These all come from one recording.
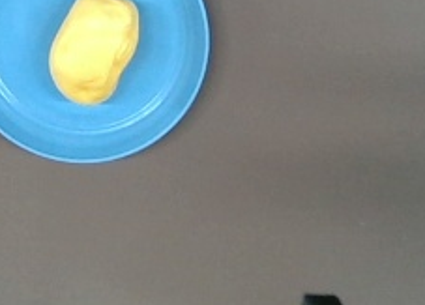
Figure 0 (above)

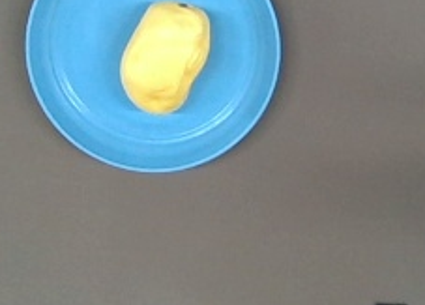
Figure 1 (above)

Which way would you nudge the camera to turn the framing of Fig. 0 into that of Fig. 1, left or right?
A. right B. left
B
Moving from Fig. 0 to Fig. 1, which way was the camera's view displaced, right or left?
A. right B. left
B
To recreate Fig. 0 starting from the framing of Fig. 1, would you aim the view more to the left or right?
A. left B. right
B
